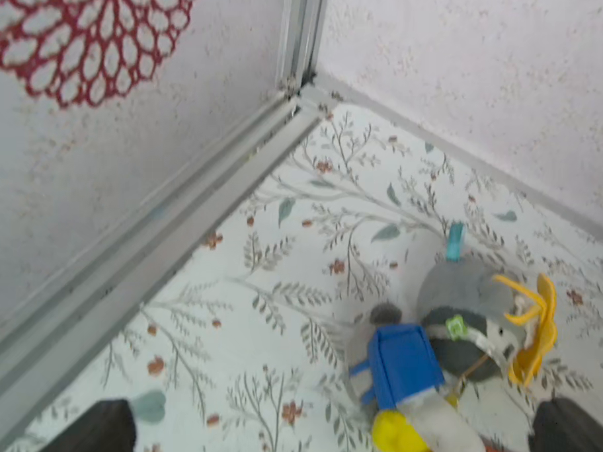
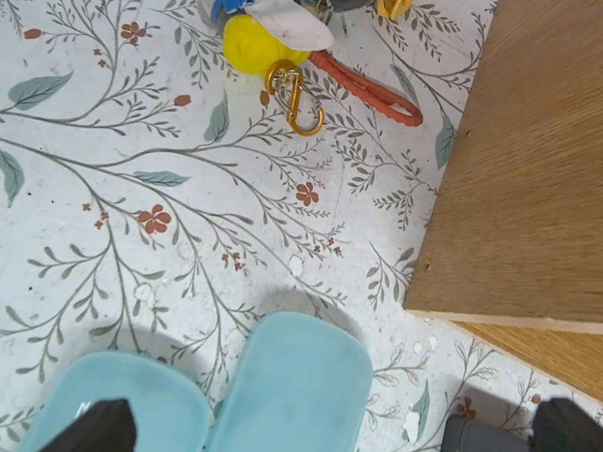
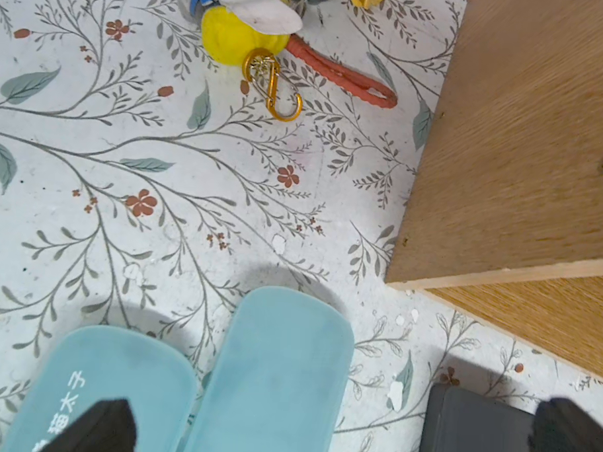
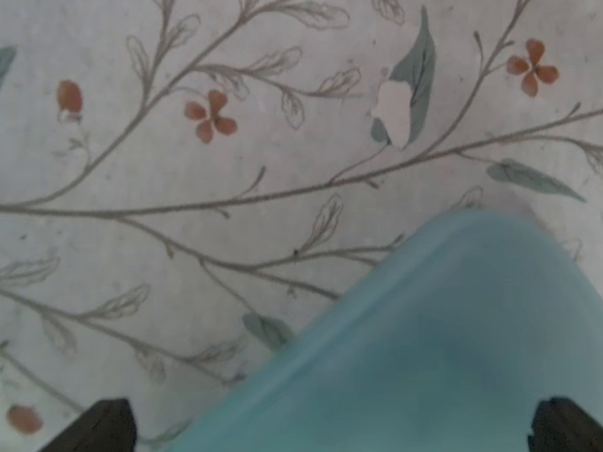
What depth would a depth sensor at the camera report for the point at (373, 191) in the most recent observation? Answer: Roughly 11.0 cm.
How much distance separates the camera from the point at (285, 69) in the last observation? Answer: The depth is 10.7 cm.
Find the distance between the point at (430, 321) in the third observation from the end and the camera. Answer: The point at (430, 321) in the third observation from the end sits about 28.8 cm away.
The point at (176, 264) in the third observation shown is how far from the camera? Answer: Approximately 26.7 cm.
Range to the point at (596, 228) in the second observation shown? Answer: Looks like 16.4 cm.
